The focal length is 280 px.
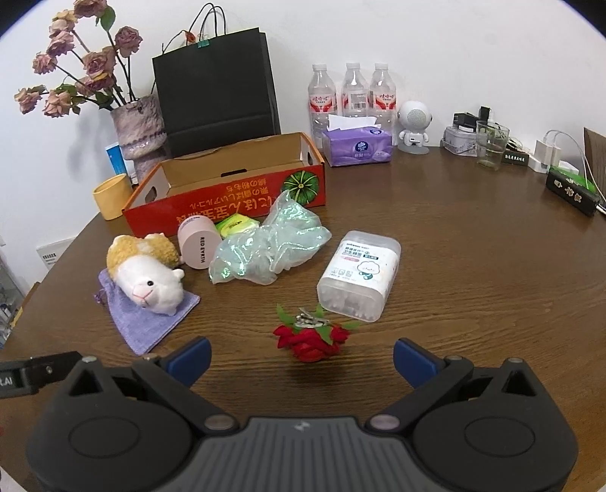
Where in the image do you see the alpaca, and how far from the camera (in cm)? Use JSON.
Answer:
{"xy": [148, 276], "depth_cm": 26.1}

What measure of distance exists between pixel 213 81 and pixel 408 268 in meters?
0.532

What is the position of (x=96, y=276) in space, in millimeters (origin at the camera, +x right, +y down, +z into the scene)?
(-345, 5, 379)

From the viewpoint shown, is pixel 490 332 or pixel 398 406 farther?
pixel 490 332

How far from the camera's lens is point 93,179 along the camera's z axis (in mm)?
721

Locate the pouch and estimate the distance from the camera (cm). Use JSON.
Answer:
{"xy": [148, 318], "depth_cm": 28.3}

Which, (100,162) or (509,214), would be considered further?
(100,162)

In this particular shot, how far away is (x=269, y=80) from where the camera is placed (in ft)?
1.706

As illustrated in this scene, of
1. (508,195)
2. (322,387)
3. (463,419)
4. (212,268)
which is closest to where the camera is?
(463,419)

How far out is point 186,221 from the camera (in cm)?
34.8

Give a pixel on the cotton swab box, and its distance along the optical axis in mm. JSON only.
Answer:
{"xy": [360, 276], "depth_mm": 254}

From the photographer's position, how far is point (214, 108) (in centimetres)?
51.5

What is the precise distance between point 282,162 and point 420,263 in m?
0.414

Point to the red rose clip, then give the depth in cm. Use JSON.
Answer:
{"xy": [311, 340], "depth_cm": 21.5}

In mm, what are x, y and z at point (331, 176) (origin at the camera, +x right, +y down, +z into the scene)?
(55, -190, 530)

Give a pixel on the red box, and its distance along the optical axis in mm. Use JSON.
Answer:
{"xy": [235, 186], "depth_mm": 392}

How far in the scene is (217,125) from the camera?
0.541 metres

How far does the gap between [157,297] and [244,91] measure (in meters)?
0.469

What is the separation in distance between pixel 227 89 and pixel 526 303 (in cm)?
64.1

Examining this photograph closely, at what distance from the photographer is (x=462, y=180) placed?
0.488 metres

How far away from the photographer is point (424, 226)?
37.7 cm

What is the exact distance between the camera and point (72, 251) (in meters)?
0.467
